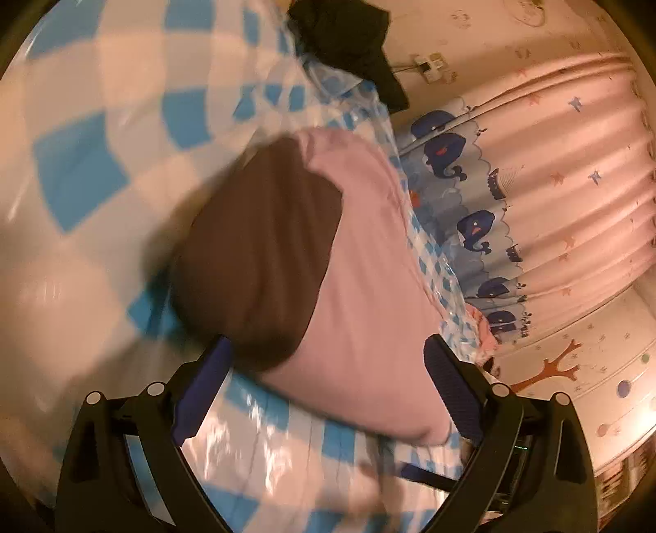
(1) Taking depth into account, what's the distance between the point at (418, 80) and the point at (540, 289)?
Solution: About 141.0cm
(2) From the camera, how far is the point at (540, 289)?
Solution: About 118.3cm
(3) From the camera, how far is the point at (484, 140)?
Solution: About 87.6cm
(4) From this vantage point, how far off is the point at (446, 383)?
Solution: About 9.0cm
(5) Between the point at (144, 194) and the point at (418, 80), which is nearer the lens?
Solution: The point at (144, 194)
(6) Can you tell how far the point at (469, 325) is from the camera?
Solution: About 126.2cm
